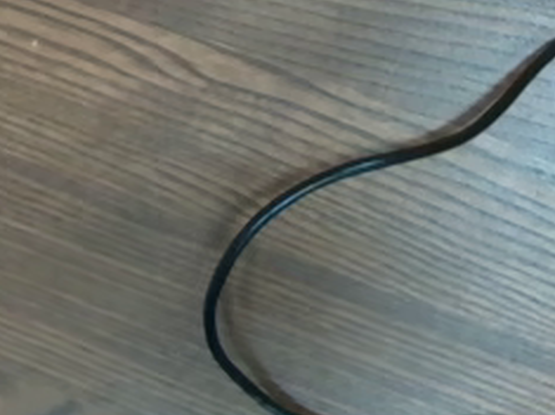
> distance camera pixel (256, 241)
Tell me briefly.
The camera is 32.0cm from pixel (256, 241).
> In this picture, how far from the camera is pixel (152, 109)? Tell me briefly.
It's about 32.2cm away.
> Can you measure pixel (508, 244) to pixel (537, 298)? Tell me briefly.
About 2.5cm apart.
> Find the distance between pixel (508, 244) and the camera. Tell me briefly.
Looks like 30.7cm.
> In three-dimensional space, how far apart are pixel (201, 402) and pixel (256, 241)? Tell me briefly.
7.3cm
